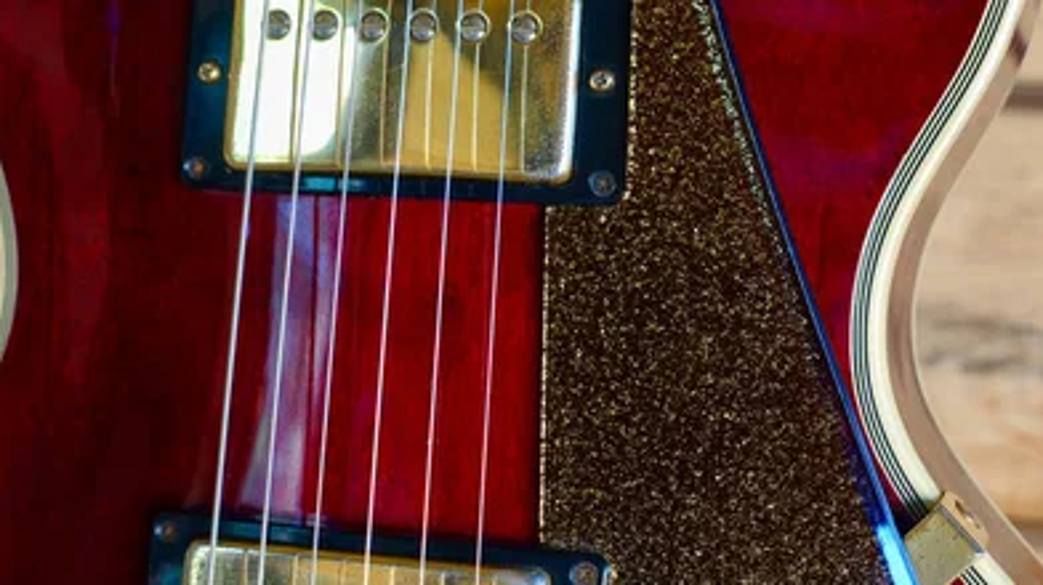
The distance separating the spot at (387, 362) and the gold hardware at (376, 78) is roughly 5.6 cm.
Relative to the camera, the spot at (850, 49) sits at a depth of 37.7 cm.
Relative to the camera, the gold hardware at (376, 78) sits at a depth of 39.0 cm.
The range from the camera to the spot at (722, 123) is 38.0 cm.
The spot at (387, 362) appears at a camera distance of 38.5 cm.
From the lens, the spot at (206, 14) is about 39.8 cm away.
